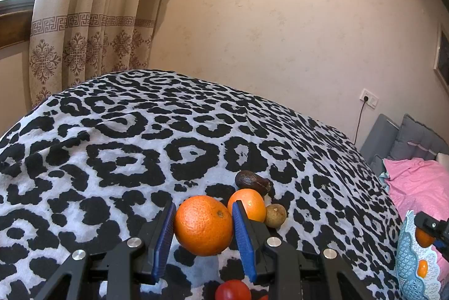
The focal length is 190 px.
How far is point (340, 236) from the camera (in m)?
0.188
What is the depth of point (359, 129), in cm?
105.5
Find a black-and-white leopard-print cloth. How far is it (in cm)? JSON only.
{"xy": [88, 167], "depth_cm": 18.2}
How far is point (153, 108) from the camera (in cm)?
30.6
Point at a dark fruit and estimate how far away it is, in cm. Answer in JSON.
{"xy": [246, 179], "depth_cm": 19.7}
